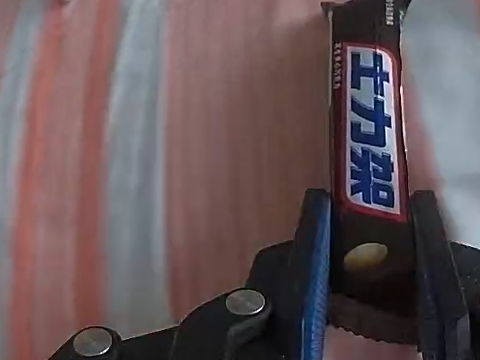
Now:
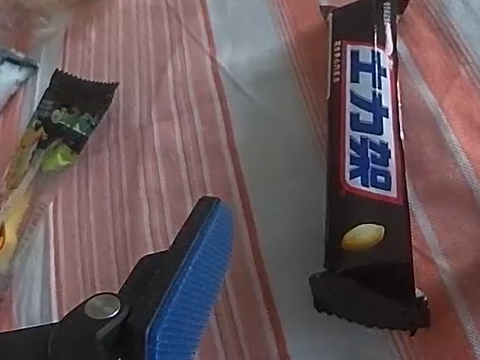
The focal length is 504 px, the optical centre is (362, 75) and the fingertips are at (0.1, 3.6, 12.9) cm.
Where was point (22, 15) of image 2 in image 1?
out of view
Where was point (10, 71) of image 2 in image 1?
out of view
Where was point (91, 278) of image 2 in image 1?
[210, 106]
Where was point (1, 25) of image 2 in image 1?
out of view
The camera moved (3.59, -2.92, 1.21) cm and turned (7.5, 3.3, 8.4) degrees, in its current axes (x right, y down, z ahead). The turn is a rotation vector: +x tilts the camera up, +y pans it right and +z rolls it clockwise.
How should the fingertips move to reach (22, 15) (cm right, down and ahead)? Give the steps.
In image 1: out of view, so can't triangulate
Depth by eye ≈ 21.5 cm
Right of the camera ≈ -17.5 cm
Down from the camera ≈ -3.1 cm
Offset = (right, down, depth) − fingertips = (-17.5, -3.1, 21.5) − (0.1, 3.6, 12.9) = (-17.6, -6.7, 8.6) cm
Between the fingers? no
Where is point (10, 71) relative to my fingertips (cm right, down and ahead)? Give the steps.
In image 1: out of view, so can't triangulate
Depth by eye ≈ 20.3 cm
Right of the camera ≈ -17.3 cm
Down from the camera ≈ -0.2 cm
Offset = (right, down, depth) − fingertips = (-17.3, -0.2, 20.3) − (0.1, 3.6, 12.9) = (-17.4, -3.8, 7.4) cm
Between the fingers? no
